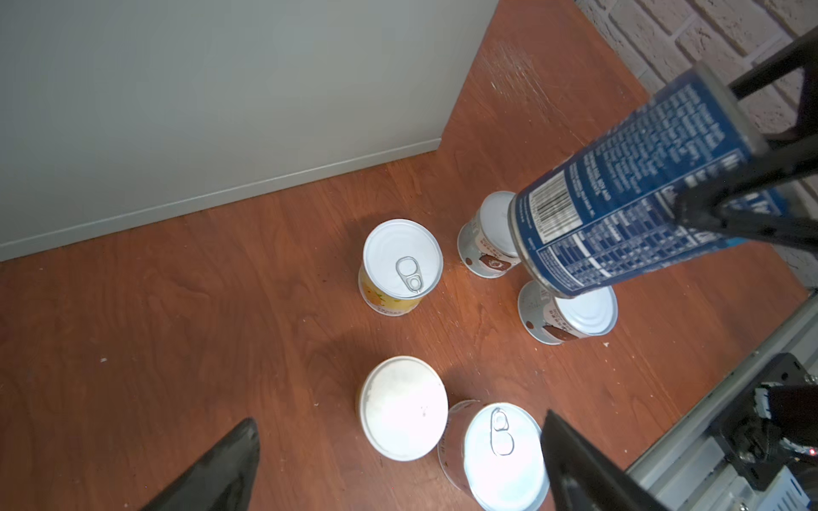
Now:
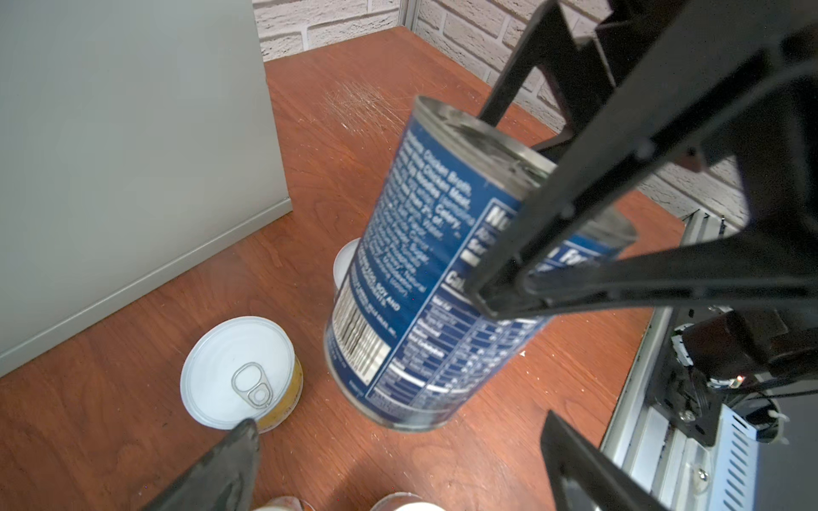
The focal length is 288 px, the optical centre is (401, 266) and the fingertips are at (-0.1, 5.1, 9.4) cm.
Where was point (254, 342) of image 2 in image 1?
[414, 242]
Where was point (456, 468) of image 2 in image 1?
[527, 405]
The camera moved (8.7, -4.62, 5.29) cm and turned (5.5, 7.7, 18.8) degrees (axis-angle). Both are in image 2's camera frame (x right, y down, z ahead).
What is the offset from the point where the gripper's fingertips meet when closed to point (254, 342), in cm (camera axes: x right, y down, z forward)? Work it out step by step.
Same point in image 1: (414, 242)
Lens distortion: small
Corrected for the turn = (414, 242) rotated by (-5.5, -7.7, -18.8) degrees = (372, 273)
Disparity in x = 372 - 254 = 118 px
Pixels from centre = 372 - 401 = -29 px
Depth = (focal length · move right - pixels from centre · move ahead) / disparity = (288 · 8.7 - (-29) · 5.29) / 118 = (2505.6 - (-153.41)) / 118 = 2659.01 / 118 = 22.5 cm
Right of the camera ≈ -11.5 cm
Down from the camera ≈ 5.5 cm
Offset = (right, down, depth) - fingertips = (-11.5, 5.5, 22.5) - (-0.1, 5.1, 9.4) = (-11.4, 0.4, 13.1) cm
Would closing now pinch that exact spot? no
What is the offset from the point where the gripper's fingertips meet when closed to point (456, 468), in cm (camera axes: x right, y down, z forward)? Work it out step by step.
Same point in image 1: (527, 405)
Lens distortion: small
Corrected for the turn = (527, 405) rotated by (-5.5, -7.7, -18.8) degrees = (529, 389)
Disparity in y = 389 - 468 = -79 px
Pixels from centre = 389 - 266 = 123 px
Depth = (focal length · move down - pixels from centre · move ahead) / disparity = (288 · (-4.62) - 123 · 5.29) / (-79) = (-1330.56 - 650.67) / (-79) = -1981.23 / (-79) = 25.1 cm
Right of the camera ≈ 4.8 cm
Down from the camera ≈ 16.5 cm
Offset = (right, down, depth) - fingertips = (4.8, 16.5, 25.1) - (-0.1, 5.1, 9.4) = (4.9, 11.4, 15.7) cm
Would closing now pinch that exact spot? no
